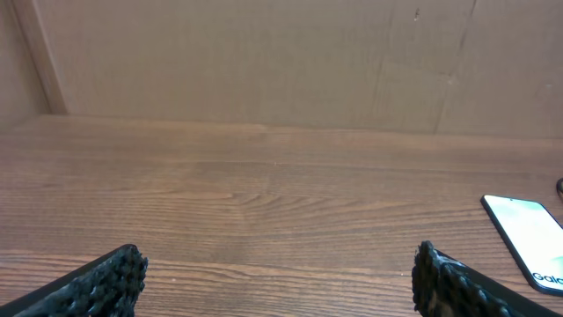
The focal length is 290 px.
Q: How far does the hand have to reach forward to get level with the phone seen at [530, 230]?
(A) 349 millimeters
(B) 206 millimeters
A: B
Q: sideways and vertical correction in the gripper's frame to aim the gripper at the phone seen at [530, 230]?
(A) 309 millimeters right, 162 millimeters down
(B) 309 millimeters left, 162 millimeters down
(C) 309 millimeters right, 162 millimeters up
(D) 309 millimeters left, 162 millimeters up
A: A
